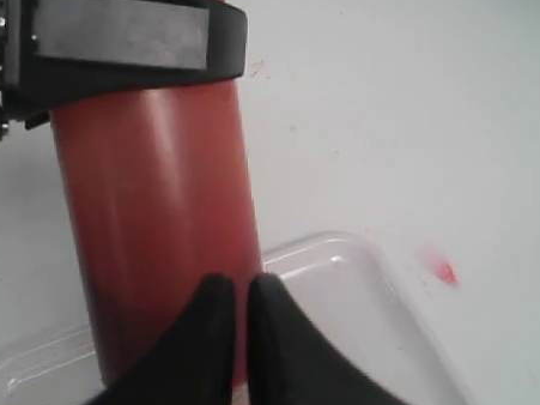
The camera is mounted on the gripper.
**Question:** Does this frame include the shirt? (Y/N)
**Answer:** N

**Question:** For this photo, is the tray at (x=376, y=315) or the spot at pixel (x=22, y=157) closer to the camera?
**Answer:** the tray at (x=376, y=315)

